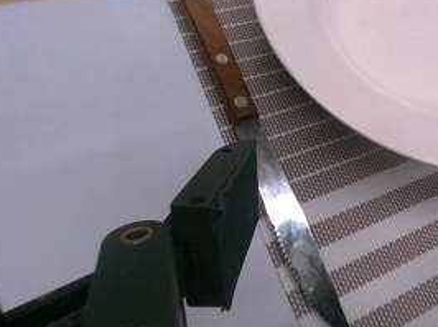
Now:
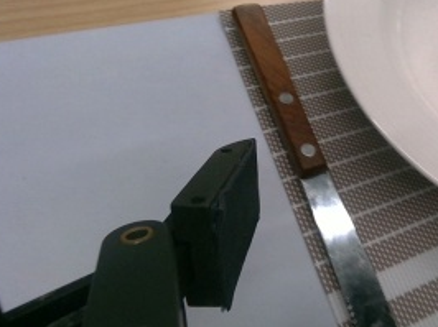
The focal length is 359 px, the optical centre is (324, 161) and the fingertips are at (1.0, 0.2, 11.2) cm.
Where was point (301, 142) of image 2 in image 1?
[234, 95]
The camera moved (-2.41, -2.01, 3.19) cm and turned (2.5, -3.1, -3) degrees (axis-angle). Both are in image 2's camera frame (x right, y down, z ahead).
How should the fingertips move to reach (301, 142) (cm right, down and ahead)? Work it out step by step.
Same point in image 1: (234, 95)
Lens distortion: small
With the camera's turn undone = (234, 95) rotated by (-2.5, 3.1, 3) degrees = (258, 108)
Parallax in x = 258 - 301 = -43 px
Pixels from centre = 258 - 324 = -66 px
Depth = (focal length · move right - pixels from centre · move ahead) / parallax = (359 · (-2.41) - (-66) · 3.19) / (-43) = (-865.19 - (-210.54)) / (-43) = -654.65 / (-43) = 15.2 cm
Right of the camera = (x - centre x) · depth / focal length = (301 - 324) · 15.2 / 359 = -1.0 cm
Down from the camera = (y - centre y) · depth / focal length = (142 - 161) · 15.2 / 359 = -0.8 cm
Offset = (right, down, depth) - fingertips = (-1.0, -0.8, 15.2) - (1.0, 0.2, 11.2) = (-2.0, -1.0, 4.0) cm
Between the fingers? no
